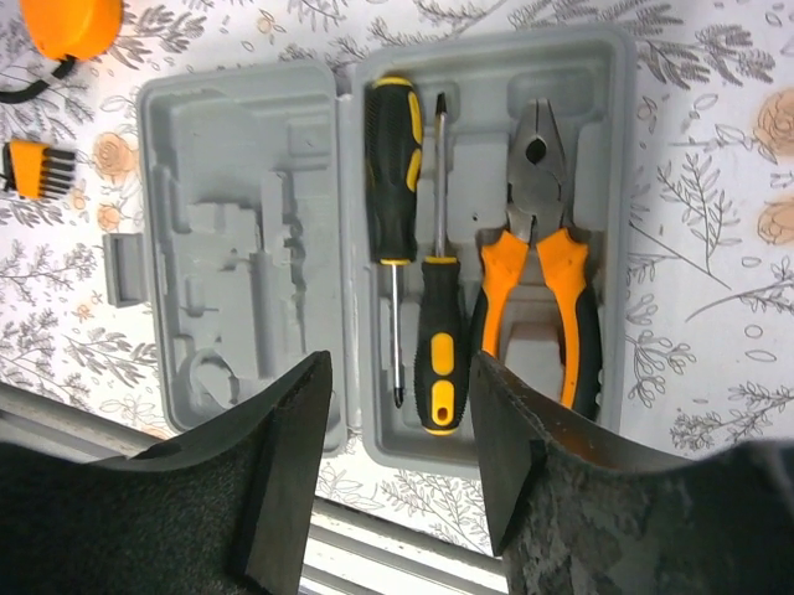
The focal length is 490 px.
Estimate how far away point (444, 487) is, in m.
0.265
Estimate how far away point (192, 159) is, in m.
0.279
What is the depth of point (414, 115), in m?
0.217
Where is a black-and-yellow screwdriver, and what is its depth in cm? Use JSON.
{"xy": [392, 114], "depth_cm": 21.5}
